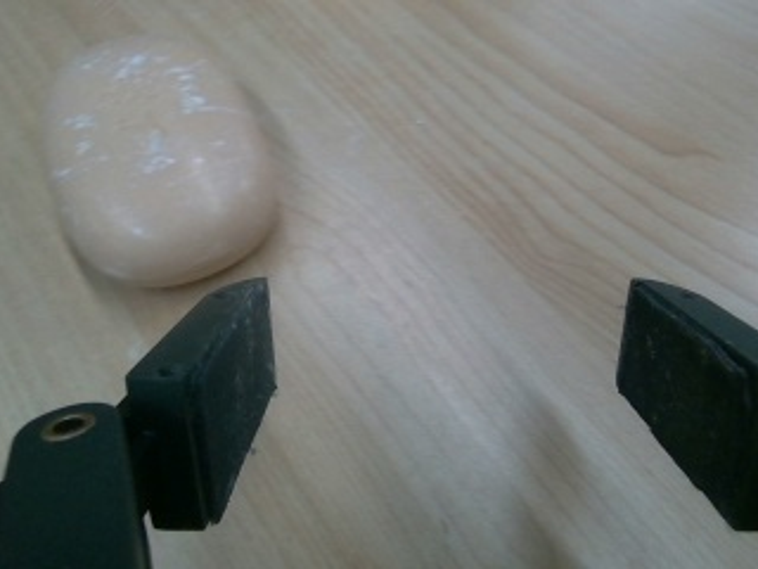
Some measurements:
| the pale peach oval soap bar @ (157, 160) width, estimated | 53 mm. |
